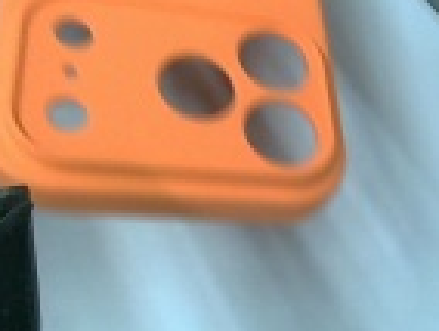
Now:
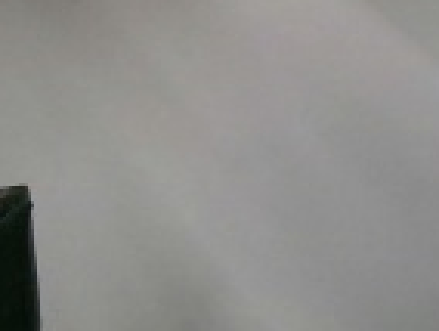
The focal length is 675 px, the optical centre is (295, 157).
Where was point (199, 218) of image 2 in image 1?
out of view
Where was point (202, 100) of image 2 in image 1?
[284, 313]
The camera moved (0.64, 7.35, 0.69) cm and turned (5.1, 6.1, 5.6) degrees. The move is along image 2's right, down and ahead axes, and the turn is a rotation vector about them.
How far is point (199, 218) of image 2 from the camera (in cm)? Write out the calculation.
Same point in image 1: out of view, so can't triangulate
Estimated depth ≈ 15.0 cm
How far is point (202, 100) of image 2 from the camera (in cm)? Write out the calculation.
Same point in image 1: (284, 313)
Lens distortion: small
With the camera's turn undone = (284, 313) rotated by (-5.1, -6.1, -5.6) degrees = (229, 383)
Disparity in y = 383 − 100 = 283 px
Pixels from centre = 383 − 157 = 226 px
Depth = (focal length × move down − pixels from centre × move ahead) ÷ disparity = (675 × 7.35 − 226 × 0.69) ÷ 283 = (4961.25 − 155.94) ÷ 283 = 4805.31 ÷ 283 = 17.0 cm
